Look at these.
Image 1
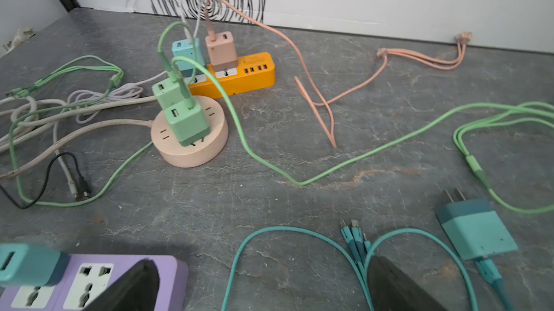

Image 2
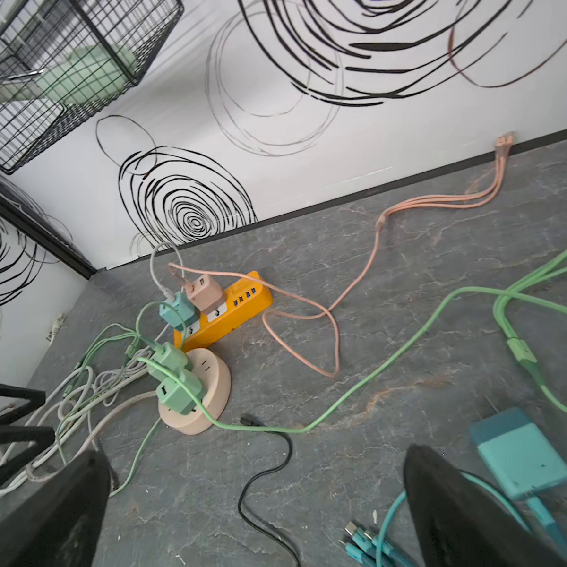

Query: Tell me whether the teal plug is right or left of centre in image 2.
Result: right
